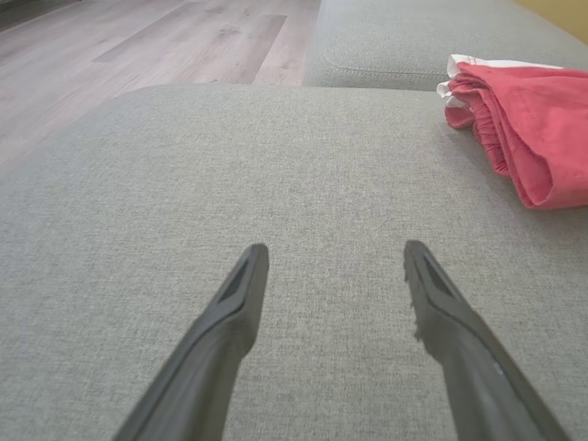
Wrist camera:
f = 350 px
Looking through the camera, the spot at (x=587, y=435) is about 5 in away.
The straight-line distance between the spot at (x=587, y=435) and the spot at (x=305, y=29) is 84 in.
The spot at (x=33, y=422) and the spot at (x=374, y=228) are 7 in apart.
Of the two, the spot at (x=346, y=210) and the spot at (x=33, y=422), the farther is the spot at (x=346, y=210).
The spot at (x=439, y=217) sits 8 in from the camera.
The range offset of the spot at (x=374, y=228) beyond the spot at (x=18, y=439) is 2 in.
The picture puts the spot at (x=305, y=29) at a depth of 75 in.
